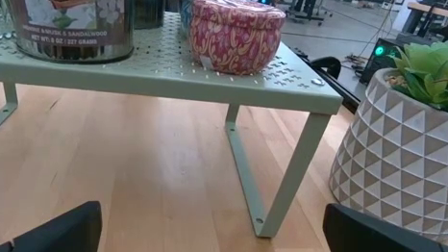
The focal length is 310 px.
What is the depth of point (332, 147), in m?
0.427
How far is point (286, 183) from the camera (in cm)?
23.1
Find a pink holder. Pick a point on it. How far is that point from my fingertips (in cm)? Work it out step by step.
Where the fingertips would meet: at (218, 219), depth ~ 10.9 cm
Pink holder: at (236, 25), depth ~ 18.4 cm
Ahead = object depth - fingertip depth = 18.4 - 10.9 = 7.5 cm
Right of the fingertips ~ 1.8 cm
Down from the fingertips ~ -10.2 cm
Distance = sqrt(ahead**2 + right**2 + down**2) = sqrt(7.5**2 + 1.8**2 + (-10.2)**2) = 12.8 cm
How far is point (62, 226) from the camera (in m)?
0.084
